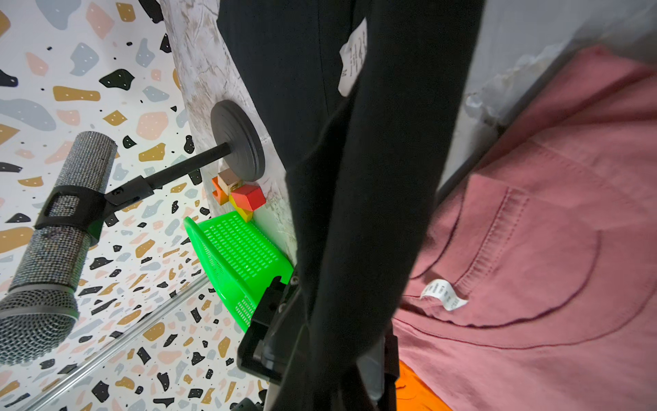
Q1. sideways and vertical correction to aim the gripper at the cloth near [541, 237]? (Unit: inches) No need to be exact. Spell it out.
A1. Right by four inches, then up by one inch.

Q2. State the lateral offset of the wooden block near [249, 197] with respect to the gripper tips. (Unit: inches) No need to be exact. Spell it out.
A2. Left by five inches.

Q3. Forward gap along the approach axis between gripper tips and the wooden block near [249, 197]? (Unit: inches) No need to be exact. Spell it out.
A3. Ten inches.

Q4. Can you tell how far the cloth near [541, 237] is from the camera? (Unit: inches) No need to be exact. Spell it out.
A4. Five inches.

